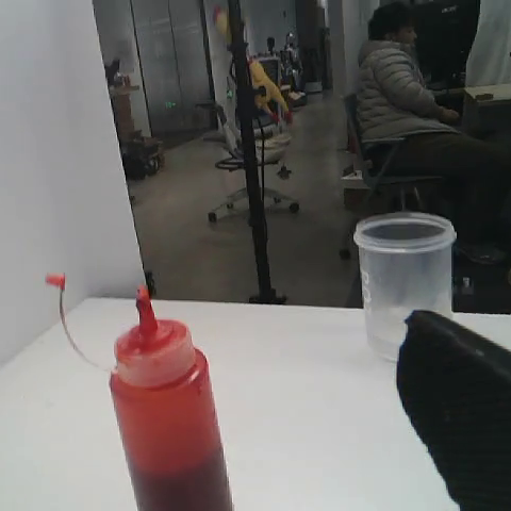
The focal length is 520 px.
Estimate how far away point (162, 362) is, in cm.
33.2
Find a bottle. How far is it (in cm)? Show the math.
Pixel: (167, 421)
Edge pixels: (115, 410), (212, 393)
Apparent size = sqrt((212 - 115)^2 + (410 - 393)^2) = 98 px
Real size: about 6.6 cm
Depth = focal length * real size / apparent size = 520 * 6.6 / 98 = 35.0 cm
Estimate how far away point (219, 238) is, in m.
3.72
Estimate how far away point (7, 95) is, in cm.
69.4
